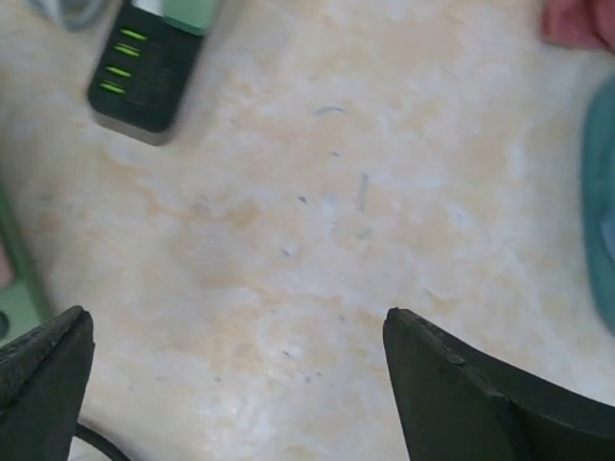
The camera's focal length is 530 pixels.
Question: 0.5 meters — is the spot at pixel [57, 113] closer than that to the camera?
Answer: Yes.

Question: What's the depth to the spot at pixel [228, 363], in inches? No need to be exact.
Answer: ~12 inches.

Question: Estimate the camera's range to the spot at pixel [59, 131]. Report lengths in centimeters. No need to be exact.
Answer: ~29 centimeters.

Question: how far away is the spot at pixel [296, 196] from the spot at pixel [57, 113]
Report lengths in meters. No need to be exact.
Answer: ~0.15 meters.

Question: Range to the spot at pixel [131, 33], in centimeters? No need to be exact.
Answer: ~28 centimeters.

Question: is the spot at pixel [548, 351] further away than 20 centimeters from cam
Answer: Yes.

